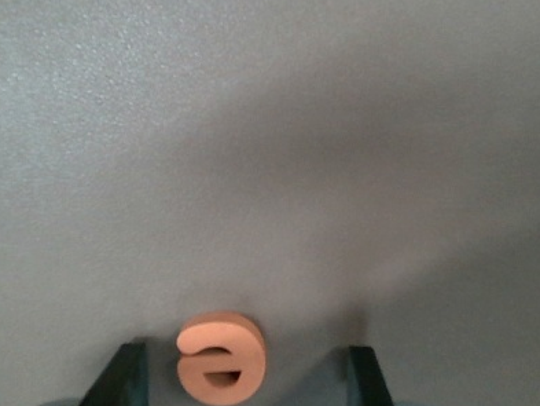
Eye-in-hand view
point (489,348) z distance from camera = 15.8 cm
point (489,348) distance from point (43,90) = 14.9 cm
distance from camera to point (96,322) = 15.9 cm
measured distance point (96,322) to point (458,397) = 11.0 cm
viewer distance to point (308,35) = 14.3 cm
point (43,90) distance to camera = 14.7 cm
depth to point (458,397) = 16.1 cm
point (166,7) distance from point (50,241) = 7.4 cm
